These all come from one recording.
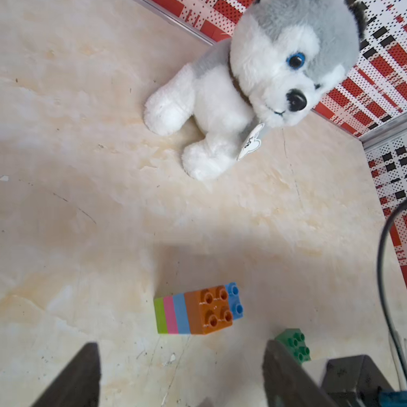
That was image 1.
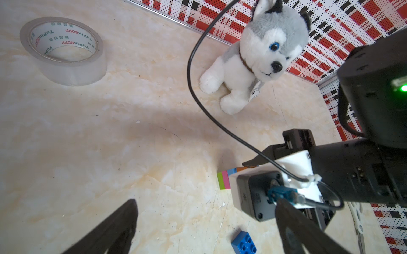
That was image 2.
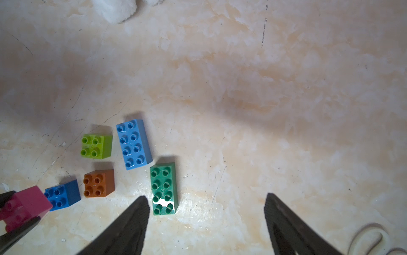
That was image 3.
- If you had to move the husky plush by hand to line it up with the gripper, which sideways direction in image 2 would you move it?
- Left.
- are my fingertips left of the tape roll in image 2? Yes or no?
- No.
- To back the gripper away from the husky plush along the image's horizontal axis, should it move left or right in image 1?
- Left.
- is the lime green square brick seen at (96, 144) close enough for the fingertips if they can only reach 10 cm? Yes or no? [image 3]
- No.
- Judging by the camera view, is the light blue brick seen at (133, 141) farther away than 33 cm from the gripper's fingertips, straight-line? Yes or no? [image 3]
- No.
